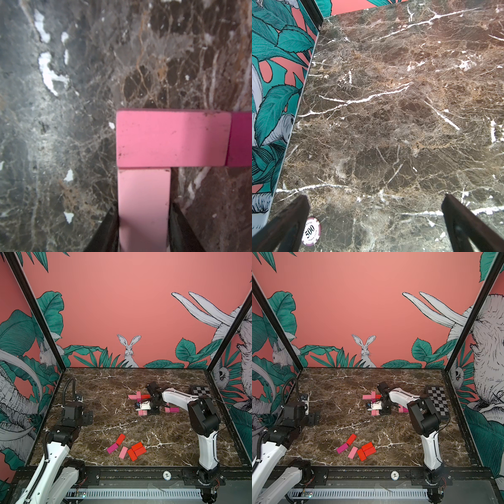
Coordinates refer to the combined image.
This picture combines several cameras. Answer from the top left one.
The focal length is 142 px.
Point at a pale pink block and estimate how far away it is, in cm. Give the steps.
Pixel: (144, 187)
Opposite edges: (118, 210), (168, 210)
Apparent span = 168 − 118 = 50 px
Real span ≈ 2.9 cm
Distance from the camera = focal length × real span / apparent span = 142 × 2.9 / 50 = 8.2 cm
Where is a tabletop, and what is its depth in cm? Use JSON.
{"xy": [19, 131], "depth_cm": 8.3}
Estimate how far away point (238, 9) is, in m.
0.08
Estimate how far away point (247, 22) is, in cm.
8.0
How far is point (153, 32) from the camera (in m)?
0.08
